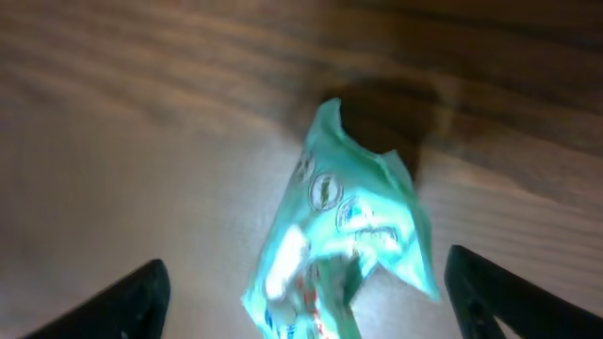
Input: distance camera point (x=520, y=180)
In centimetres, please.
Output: 12.0 centimetres
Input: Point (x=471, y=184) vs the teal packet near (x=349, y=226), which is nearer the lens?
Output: the teal packet near (x=349, y=226)
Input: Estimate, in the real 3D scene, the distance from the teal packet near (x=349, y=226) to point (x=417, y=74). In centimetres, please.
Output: 6.7 centimetres
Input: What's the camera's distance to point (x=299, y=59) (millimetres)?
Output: 130 millimetres
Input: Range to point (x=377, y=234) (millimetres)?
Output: 96 millimetres
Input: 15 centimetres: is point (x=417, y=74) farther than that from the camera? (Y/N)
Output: N
